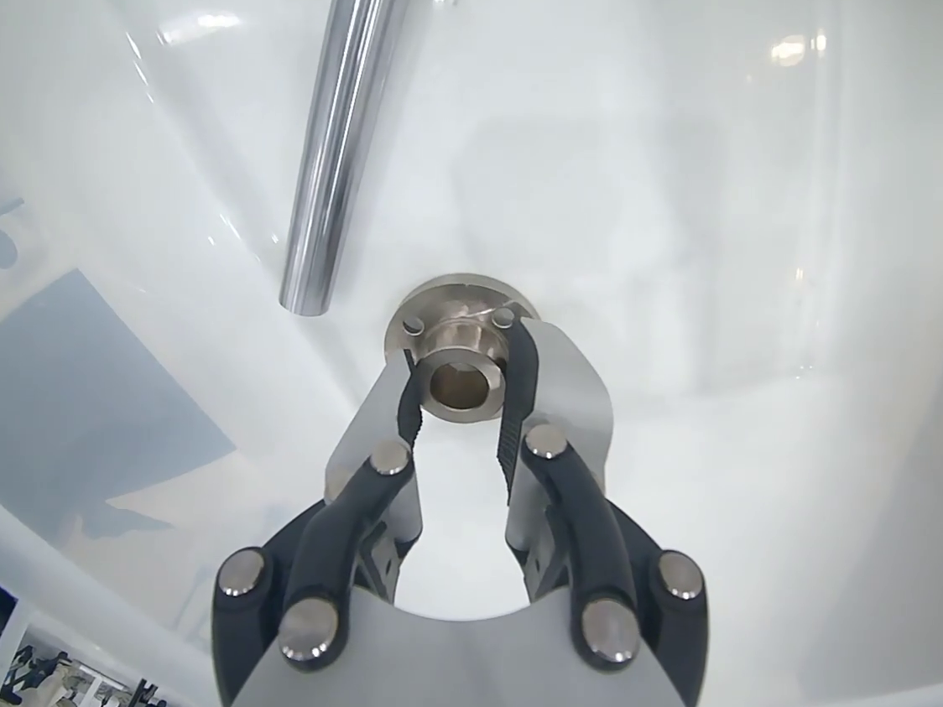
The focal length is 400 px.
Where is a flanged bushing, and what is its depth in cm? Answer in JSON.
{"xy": [456, 387], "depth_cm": 13.7}
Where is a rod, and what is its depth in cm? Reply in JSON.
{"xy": [330, 143], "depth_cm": 11.2}
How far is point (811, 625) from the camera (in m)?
0.241
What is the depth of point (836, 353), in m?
0.155
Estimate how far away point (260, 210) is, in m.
0.135
